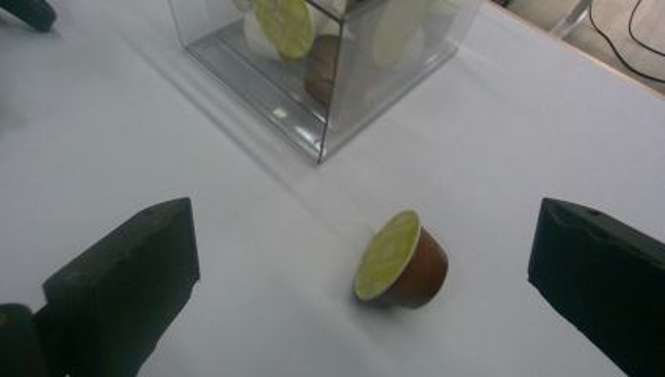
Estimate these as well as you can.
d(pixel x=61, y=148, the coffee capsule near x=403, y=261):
22.4 centimetres
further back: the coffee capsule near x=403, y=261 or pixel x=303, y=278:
pixel x=303, y=278
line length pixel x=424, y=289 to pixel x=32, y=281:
20.3 centimetres
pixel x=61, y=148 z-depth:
21.8 centimetres
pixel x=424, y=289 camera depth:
17.0 centimetres
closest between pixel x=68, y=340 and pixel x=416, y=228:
pixel x=68, y=340
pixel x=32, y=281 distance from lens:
17.8 centimetres
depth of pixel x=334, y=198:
22.5 centimetres
